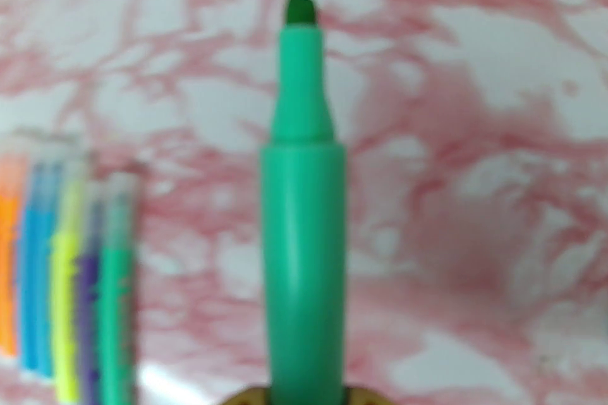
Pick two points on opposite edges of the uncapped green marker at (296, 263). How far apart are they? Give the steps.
Real size ≈ 1.4 cm
Endpoints: (263, 263), (346, 263)
Apparent size = 346 - 263 = 83 px
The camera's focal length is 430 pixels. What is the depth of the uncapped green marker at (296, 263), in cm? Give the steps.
Depth = focal length * real size / apparent size = 430 * 1.4 / 83 = 7.3 cm
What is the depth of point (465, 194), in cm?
17.7
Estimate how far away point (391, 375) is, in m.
0.17
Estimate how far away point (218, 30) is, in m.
0.20
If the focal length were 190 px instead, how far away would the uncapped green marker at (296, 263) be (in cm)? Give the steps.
Depth = focal length * real size / apparent size = 190 * 1.4 / 83 = 3.2 cm
